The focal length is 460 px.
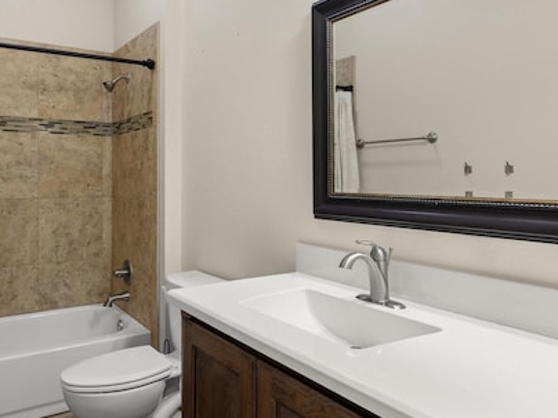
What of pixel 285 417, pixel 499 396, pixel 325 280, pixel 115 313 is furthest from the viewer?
pixel 115 313

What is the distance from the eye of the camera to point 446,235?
1.29m

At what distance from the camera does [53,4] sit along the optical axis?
2.85 metres

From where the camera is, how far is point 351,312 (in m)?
1.33

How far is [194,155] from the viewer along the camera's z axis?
2.36m

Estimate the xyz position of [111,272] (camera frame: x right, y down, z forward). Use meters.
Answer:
(-1.17, 0.44, 3.13)

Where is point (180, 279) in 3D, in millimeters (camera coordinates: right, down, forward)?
(-465, 328, 2153)

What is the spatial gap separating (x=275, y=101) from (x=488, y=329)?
109 cm

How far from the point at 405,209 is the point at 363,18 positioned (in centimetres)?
60

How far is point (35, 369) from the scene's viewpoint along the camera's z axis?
2.32m

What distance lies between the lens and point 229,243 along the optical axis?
2.12m

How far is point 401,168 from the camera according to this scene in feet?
4.57

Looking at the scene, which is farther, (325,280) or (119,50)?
(119,50)

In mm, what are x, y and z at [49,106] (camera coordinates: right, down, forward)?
(-1511, -670, 2849)

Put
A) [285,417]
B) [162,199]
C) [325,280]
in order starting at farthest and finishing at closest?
1. [162,199]
2. [325,280]
3. [285,417]

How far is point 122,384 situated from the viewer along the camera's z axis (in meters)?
1.72

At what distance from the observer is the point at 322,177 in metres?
1.59

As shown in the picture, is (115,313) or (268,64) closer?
(268,64)

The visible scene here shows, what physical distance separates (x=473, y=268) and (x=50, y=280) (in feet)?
8.54

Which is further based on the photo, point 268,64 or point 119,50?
point 119,50

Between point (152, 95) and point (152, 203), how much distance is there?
23.9 inches

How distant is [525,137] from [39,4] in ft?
9.63

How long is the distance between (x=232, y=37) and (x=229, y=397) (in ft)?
4.90
